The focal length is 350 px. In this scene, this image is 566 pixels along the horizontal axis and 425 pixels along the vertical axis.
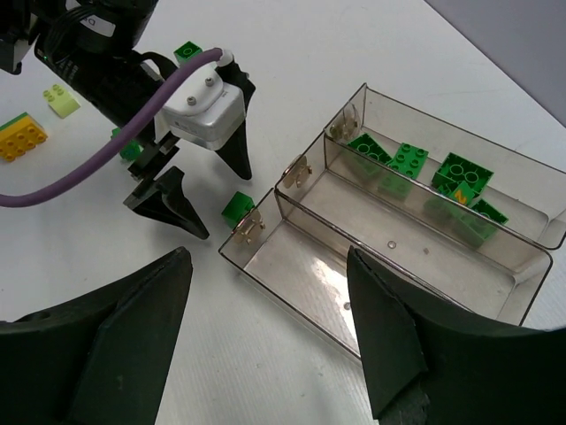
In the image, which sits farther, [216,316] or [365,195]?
[365,195]

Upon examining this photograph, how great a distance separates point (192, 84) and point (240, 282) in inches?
8.15

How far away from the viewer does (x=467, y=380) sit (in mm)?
56

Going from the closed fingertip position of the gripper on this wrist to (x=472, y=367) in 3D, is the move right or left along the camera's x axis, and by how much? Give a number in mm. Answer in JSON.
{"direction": "right", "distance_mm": 36}

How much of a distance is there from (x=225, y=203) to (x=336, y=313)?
177mm

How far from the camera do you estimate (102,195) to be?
43.6 centimetres

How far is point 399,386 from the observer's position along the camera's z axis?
85mm

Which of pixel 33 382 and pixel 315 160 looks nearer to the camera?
pixel 33 382

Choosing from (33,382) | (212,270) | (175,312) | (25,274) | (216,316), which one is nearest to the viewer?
(33,382)

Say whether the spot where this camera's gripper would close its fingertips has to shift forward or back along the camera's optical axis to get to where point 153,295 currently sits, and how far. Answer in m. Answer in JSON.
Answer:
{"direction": "back", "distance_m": 0.043}

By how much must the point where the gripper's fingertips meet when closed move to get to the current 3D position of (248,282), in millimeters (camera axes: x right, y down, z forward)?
(-30, 51, 208)

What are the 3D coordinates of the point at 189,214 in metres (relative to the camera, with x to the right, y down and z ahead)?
(-0.087, -0.003, 0.321)

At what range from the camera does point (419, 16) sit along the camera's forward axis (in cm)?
50.3

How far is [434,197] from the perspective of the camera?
1.033 feet

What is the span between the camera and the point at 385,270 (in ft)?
0.39

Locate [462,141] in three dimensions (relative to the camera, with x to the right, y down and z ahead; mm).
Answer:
(178, -76, 343)

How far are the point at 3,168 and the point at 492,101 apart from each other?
0.66m

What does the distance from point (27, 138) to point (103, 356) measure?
1.749ft

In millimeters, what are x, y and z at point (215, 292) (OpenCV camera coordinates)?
(-70, 77, 358)

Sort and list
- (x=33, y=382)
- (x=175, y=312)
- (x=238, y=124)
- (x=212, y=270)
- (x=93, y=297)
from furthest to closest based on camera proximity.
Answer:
(x=212, y=270) > (x=238, y=124) > (x=175, y=312) > (x=93, y=297) > (x=33, y=382)

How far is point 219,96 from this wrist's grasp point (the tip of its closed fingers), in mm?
123

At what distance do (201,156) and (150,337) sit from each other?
0.36 m

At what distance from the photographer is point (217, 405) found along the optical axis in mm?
309

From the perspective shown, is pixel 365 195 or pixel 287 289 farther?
pixel 365 195

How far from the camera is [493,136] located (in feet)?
1.29

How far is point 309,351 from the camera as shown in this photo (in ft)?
1.05

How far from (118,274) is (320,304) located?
0.23 m
